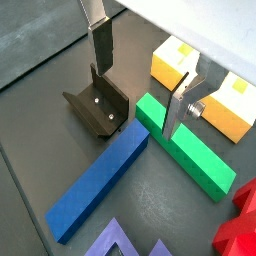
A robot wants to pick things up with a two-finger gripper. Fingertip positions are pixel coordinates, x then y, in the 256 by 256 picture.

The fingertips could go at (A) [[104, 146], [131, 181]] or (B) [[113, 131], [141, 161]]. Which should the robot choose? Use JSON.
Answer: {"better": "A", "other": "off_balance"}

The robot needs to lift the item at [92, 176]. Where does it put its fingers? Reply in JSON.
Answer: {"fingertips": [[84, 168], [113, 203]]}

